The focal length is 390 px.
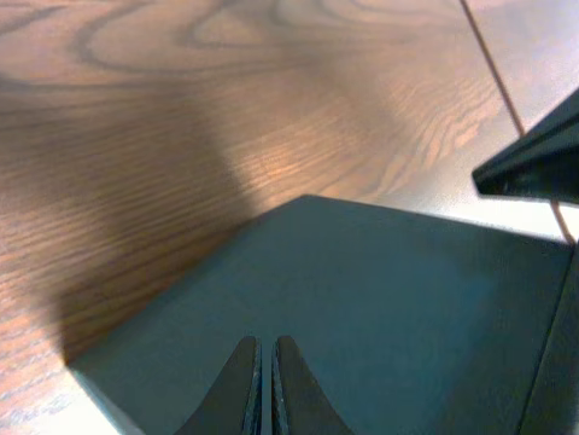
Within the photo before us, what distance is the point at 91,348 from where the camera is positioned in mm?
266

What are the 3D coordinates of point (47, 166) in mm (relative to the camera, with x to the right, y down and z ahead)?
(-182, -39, 282)

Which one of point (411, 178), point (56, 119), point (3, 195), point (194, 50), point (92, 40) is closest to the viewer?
point (3, 195)

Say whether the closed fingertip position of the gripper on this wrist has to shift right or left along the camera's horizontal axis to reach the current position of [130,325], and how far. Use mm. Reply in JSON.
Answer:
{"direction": "left", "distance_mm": 110}

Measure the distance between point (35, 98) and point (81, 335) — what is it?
18.2 centimetres

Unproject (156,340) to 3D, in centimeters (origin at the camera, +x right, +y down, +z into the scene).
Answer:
(-7.8, 7.2, 22.5)

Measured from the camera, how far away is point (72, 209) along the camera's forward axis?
28.6 centimetres

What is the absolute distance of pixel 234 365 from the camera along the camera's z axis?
0.245 feet

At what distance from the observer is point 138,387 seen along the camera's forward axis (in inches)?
7.79

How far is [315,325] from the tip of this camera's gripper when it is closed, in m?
0.126

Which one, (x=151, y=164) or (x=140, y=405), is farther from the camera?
(x=151, y=164)

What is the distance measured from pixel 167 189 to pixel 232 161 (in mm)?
77

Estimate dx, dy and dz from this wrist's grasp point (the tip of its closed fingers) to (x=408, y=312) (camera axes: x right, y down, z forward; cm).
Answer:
(7.0, 1.7, 11.8)

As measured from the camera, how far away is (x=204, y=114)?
0.378 m

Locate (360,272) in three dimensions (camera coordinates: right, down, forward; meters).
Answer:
(0.044, 0.034, 0.249)

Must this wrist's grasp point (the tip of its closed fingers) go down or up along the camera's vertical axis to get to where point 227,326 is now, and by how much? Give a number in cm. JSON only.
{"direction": "down", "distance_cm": 3.0}

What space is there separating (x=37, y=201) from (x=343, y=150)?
1.120 ft

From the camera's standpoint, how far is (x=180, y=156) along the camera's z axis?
35.2cm

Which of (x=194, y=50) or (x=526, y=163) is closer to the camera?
(x=526, y=163)

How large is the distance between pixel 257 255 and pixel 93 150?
158 millimetres

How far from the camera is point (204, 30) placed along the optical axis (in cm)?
40.2

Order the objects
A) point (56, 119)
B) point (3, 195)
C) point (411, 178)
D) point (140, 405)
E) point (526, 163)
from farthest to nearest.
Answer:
point (411, 178)
point (56, 119)
point (3, 195)
point (526, 163)
point (140, 405)

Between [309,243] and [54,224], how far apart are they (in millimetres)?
188

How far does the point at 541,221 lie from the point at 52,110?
2.868 ft

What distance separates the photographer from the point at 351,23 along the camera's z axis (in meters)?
0.570

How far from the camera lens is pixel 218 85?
398 mm

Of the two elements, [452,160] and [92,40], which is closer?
[92,40]
